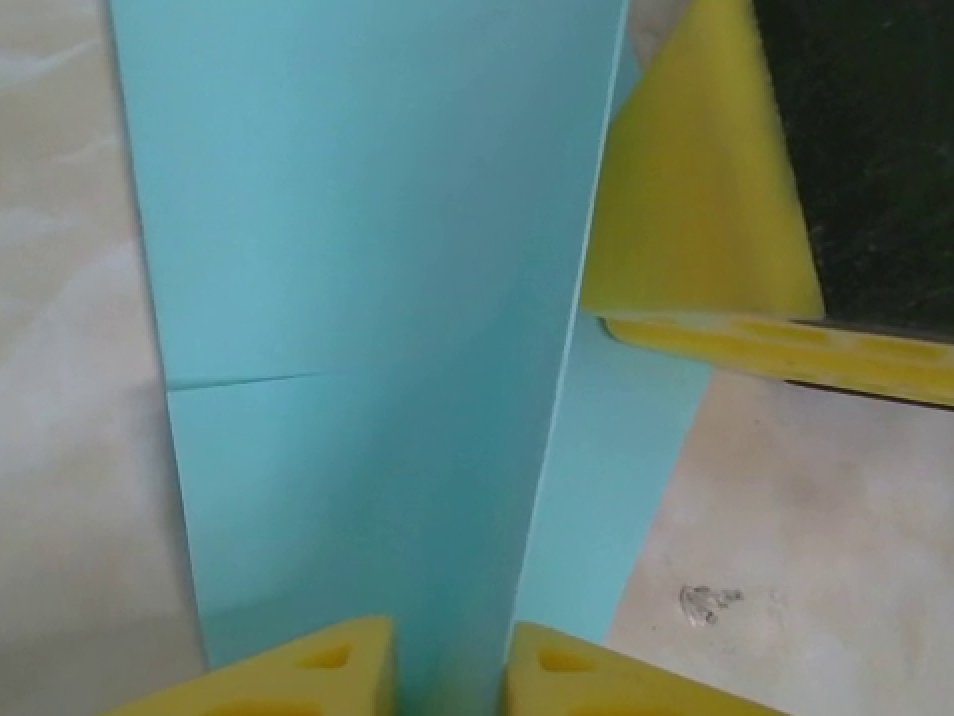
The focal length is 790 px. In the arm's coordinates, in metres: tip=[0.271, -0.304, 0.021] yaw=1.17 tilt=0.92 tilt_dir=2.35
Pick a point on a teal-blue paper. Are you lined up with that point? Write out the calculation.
Teal-blue paper: at (367, 69)
Going straight down, the gripper lands at: (420, 659)
Offset right in the picture: about -0.011 m
Offset up in the picture: about 0.091 m
Picture right, in the arm's axes = (cos(yaw), sin(yaw)) = (cos(1.17), sin(1.17)) = (0.390, 0.921)
Picture up, in the arm's axes = (-sin(yaw), cos(yaw)) = (-0.921, 0.390)
Move = offset right * picture right + offset up * picture up = -0.011 * (0.390, 0.921) + 0.091 * (-0.921, 0.390) = (-0.088, 0.025) m
Target = tip + move = (0.271, -0.304) + (-0.088, 0.025) = (0.183, -0.279) m
Length of the move = sqrt((-0.088)^2 + 0.025^2) = 0.091 m
Lined up (within 0.02 m)? 0.091 >= 0.02, so no
